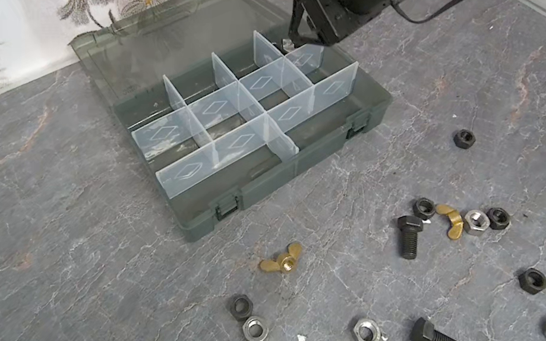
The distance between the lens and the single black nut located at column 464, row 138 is 0.530 m.
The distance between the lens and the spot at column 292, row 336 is 0.394 m.
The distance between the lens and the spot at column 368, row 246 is 0.447 m.
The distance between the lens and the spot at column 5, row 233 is 0.439 m.
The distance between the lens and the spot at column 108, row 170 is 0.489 m.
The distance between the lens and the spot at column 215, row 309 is 0.404 m.
